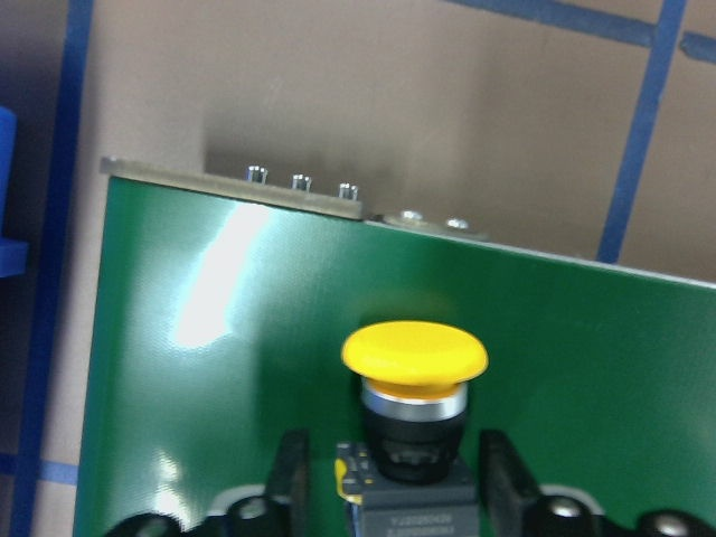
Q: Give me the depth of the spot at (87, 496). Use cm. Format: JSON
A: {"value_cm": 17.0}
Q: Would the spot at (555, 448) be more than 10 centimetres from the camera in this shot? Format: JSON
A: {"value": true}
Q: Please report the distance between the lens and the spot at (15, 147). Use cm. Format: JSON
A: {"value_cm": 21.8}
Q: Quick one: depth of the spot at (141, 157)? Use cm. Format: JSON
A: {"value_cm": 22.0}
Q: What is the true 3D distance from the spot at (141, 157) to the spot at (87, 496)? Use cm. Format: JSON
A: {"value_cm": 13.2}
